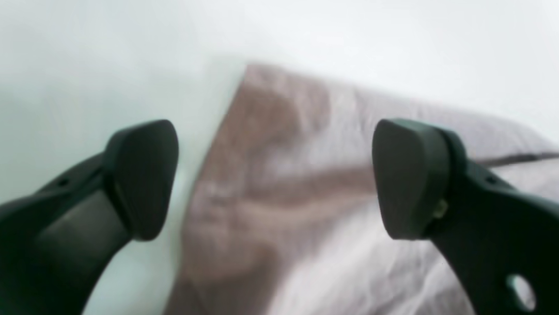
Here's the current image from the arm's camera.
distance from camera to point (403, 6)?
=> 5.9 inches
Is point (440, 71) or point (56, 88) the nearer one?
=> point (56, 88)
Point (428, 3) and point (263, 17): distance?
=> 3.7 inches
Would you say point (263, 17) is behind point (548, 120), depth-wise, from the camera's view?
=> no
What's the camera's distance to point (485, 123)?
=> 6.5 inches
What is the depth value of point (428, 3)?
=> 6.1 inches
Judging from the image, how far is point (485, 123) from point (56, 88)?
=> 8.8 inches
